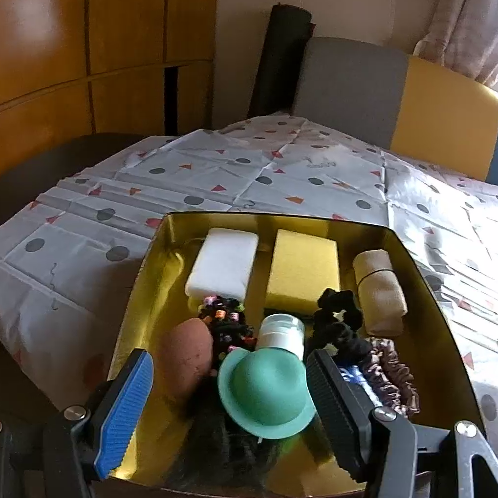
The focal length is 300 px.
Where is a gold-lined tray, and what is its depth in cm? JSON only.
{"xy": [424, 333], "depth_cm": 24.9}
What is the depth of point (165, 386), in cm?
20.5
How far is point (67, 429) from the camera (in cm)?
6.5
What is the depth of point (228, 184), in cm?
49.6
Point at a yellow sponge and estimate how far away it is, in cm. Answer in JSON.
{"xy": [303, 270], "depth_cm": 29.0}
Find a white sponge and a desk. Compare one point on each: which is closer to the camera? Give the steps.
White sponge: at (222, 264), depth ≈ 30.6 cm
Desk: at (235, 175), depth ≈ 52.1 cm
Comparison: 30.6 < 52.1
Closer: white sponge
